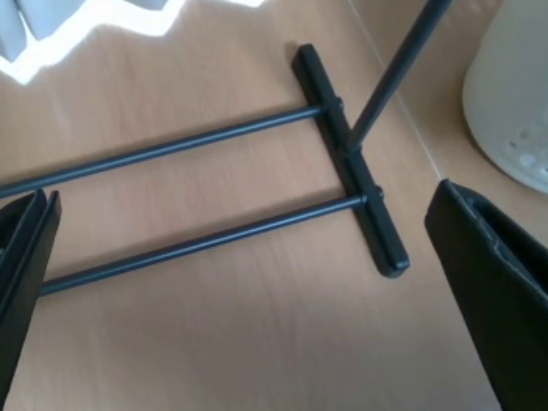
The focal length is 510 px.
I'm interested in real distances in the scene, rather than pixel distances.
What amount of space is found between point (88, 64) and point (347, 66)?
0.45 metres

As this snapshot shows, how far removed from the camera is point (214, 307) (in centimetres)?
73.1

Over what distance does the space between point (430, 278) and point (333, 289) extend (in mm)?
148

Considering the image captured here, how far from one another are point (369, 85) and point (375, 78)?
0.02 metres

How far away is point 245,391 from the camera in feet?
2.27

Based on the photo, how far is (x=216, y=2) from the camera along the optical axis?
3.091 ft

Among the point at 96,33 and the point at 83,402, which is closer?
the point at 83,402

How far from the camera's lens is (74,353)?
0.68 m

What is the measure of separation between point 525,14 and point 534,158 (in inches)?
8.29

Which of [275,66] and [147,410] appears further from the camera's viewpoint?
[275,66]

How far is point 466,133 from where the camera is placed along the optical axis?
35.59 inches

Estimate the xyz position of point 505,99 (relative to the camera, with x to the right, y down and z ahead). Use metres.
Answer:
(0.329, -0.153, 0.788)

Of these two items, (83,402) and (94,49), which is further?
(94,49)

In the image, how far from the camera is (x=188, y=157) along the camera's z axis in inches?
32.11

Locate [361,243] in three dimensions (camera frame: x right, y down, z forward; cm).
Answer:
(13.1, 5.7, 80.2)

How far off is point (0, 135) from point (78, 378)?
0.41 meters

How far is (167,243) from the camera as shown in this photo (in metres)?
0.76

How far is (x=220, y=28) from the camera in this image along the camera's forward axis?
922mm

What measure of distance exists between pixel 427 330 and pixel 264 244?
0.26 metres

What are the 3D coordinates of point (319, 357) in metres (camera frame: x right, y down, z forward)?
(0.062, 0.213, 0.725)

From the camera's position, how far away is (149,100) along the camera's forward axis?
33.22 inches
